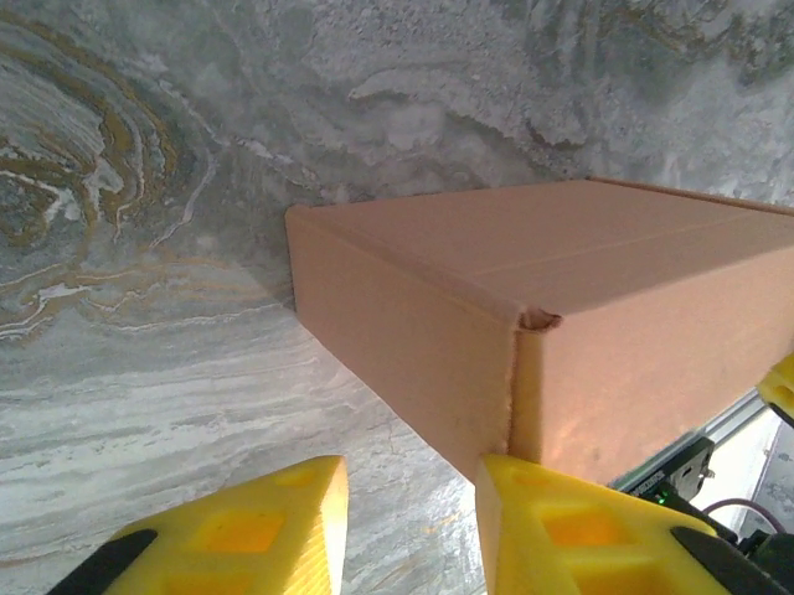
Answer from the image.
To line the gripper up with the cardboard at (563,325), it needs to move 2.5 cm right.
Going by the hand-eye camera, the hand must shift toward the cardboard up.
